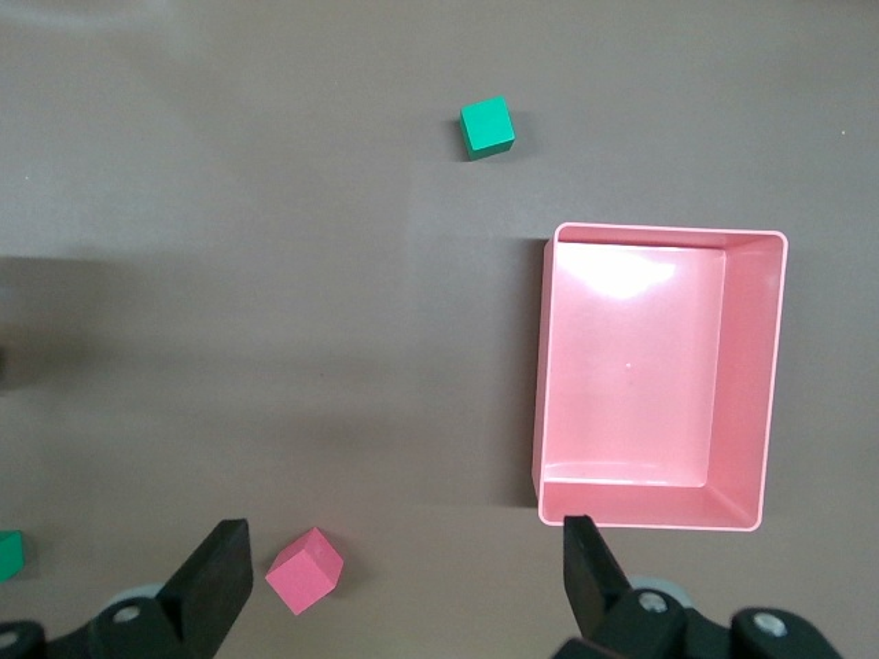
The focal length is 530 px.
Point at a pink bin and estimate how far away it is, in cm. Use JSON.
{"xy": [661, 316], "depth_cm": 64.6}
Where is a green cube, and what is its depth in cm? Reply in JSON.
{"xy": [486, 124], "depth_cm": 57.8}
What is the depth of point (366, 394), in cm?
65.5
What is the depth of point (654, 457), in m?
0.662
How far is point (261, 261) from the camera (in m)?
0.640
